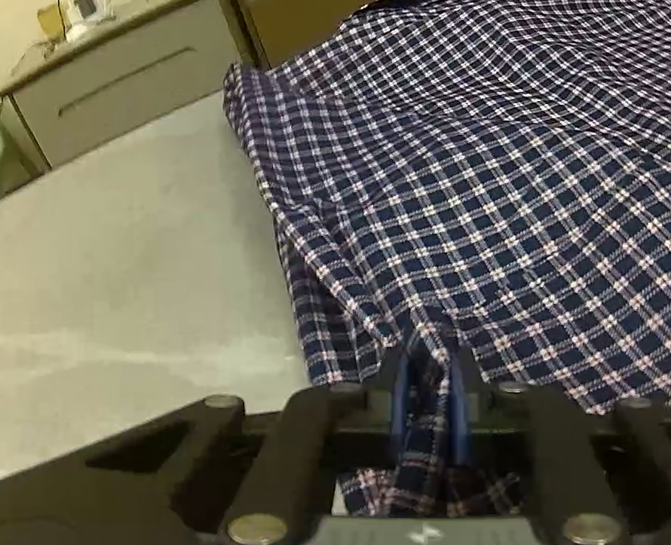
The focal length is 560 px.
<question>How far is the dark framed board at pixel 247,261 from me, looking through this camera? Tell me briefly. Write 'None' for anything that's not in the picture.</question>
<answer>None</answer>
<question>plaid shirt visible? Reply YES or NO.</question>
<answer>YES</answer>
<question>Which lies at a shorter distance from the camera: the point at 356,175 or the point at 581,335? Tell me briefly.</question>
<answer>The nearer one is the point at 581,335.</answer>
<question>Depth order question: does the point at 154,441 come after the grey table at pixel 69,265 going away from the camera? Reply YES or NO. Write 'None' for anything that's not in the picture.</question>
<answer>NO</answer>
